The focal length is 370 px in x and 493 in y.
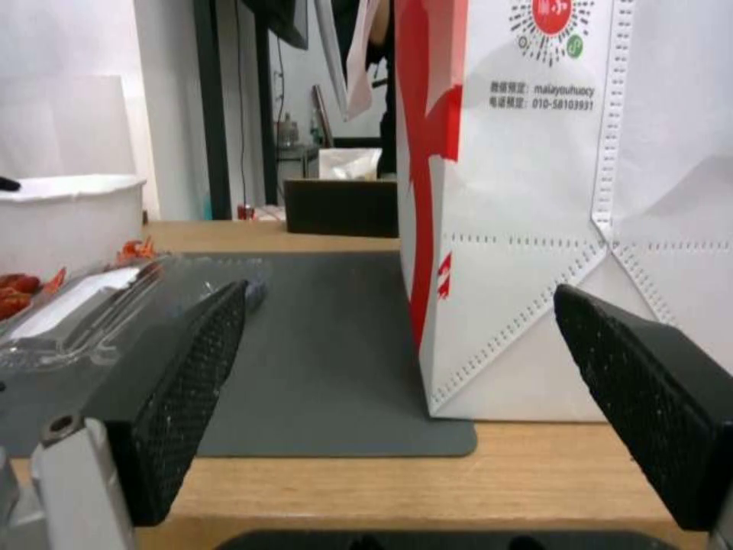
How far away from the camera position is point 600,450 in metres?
0.20

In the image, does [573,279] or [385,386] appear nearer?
[573,279]

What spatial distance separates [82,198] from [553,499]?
0.56 meters

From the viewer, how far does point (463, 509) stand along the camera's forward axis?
17.4 centimetres

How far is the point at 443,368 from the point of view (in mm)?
217

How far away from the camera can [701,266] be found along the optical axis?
0.19 meters

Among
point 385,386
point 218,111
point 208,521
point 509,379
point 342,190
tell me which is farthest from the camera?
point 218,111

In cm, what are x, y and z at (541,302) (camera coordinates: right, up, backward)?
(9.7, -0.9, -20.4)

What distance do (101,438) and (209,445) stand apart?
6.88 inches

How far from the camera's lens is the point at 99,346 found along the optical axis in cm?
32.8

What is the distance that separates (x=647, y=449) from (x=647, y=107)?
0.15m

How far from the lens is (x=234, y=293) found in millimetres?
109

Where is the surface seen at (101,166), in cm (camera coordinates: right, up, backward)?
(-56.8, 18.6, -78.3)

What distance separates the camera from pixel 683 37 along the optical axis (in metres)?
0.17

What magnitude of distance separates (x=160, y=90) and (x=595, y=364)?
0.98m

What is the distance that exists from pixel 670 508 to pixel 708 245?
16.8 cm

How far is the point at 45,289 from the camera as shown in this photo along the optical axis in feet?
1.38

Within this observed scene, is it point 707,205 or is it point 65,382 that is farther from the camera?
point 65,382

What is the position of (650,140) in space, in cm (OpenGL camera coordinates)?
(14.3, 5.3, -18.3)

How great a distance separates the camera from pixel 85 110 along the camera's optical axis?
0.76 meters

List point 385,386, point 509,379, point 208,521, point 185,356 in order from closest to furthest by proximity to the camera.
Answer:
point 185,356
point 208,521
point 509,379
point 385,386

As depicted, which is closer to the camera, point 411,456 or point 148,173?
point 411,456

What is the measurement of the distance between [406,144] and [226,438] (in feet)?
0.66
